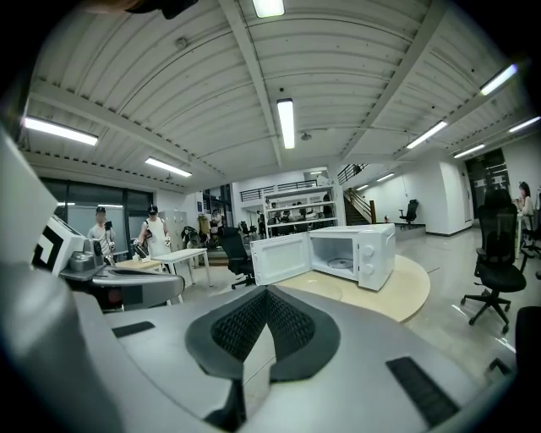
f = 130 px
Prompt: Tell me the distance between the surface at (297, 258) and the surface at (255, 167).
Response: roughly 3.75 m

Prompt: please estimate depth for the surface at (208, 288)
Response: I'd estimate 2.17 m.

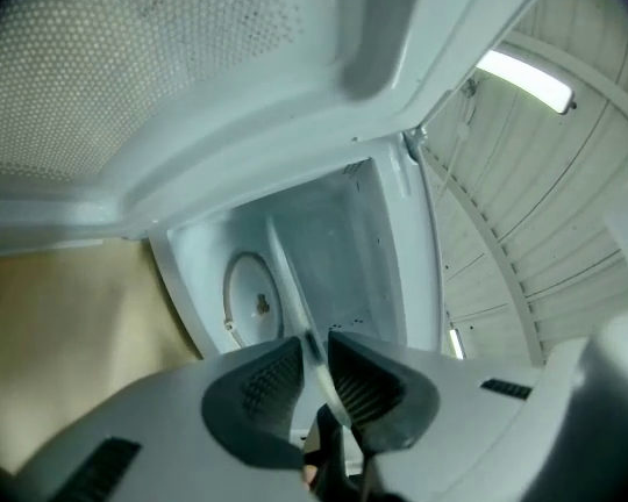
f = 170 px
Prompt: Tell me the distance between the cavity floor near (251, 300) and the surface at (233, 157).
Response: roughly 0.22 m

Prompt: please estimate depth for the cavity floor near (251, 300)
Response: I'd estimate 0.26 m.

